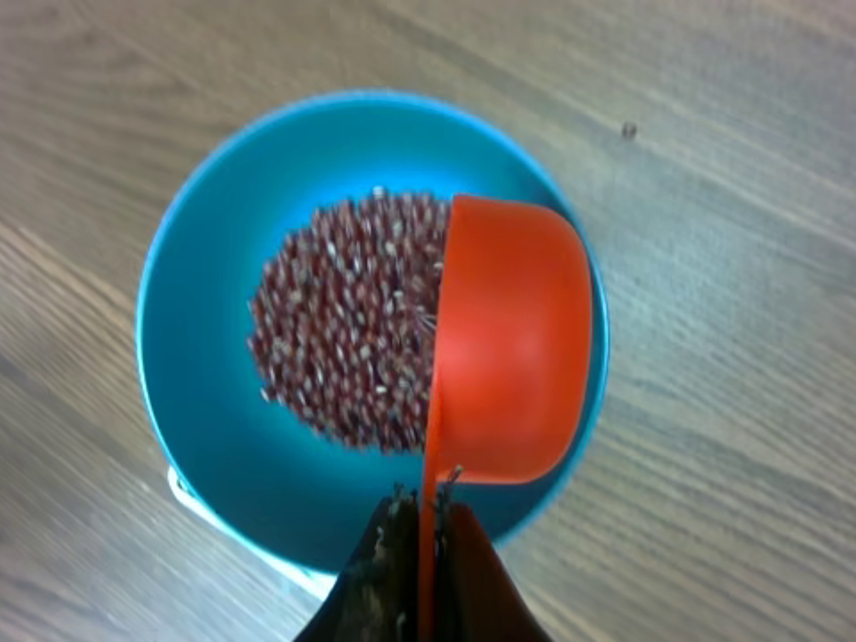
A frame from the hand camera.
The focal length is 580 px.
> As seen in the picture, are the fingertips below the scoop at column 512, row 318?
Yep.
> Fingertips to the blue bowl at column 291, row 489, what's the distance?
Around 15.7 cm.
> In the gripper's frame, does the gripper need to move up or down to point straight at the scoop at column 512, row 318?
Up.
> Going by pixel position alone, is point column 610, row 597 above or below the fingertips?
Below.
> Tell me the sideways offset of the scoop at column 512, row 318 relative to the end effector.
Right 1.3 cm.
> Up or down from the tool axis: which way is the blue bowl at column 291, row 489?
Down.
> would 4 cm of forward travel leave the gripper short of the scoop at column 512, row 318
Nope.
